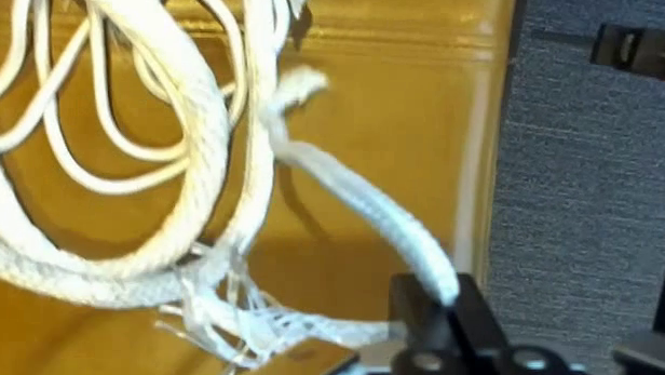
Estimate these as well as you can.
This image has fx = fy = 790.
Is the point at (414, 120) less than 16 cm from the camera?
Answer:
No.
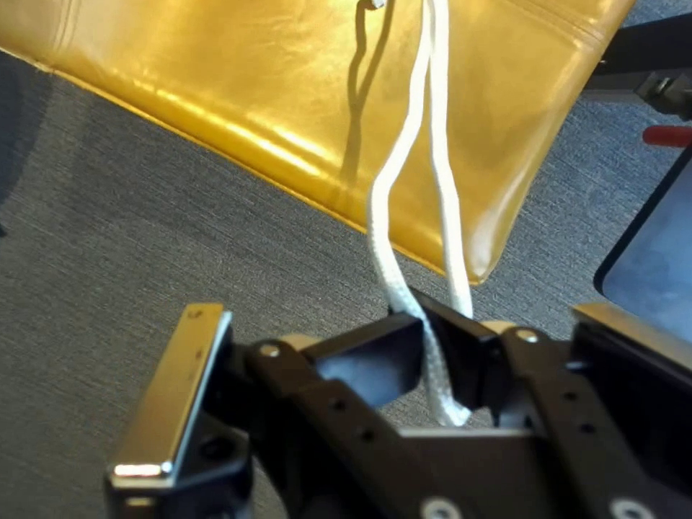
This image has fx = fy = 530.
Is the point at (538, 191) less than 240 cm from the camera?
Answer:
Yes.
